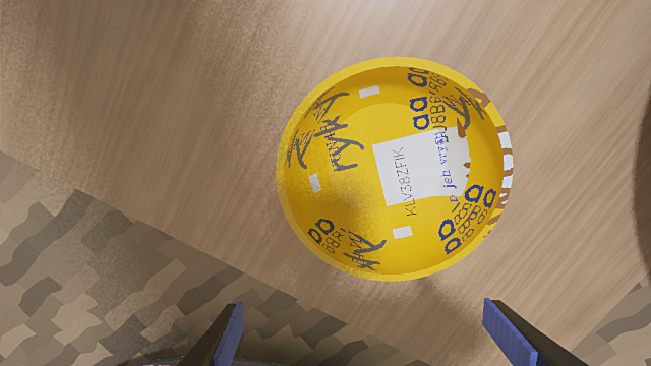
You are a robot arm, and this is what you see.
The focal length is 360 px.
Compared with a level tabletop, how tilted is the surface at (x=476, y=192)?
61 deg
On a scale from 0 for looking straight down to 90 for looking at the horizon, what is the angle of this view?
19 deg
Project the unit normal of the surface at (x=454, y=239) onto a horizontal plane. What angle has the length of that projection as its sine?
74 deg
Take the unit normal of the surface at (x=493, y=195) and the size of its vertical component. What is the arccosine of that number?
83 deg
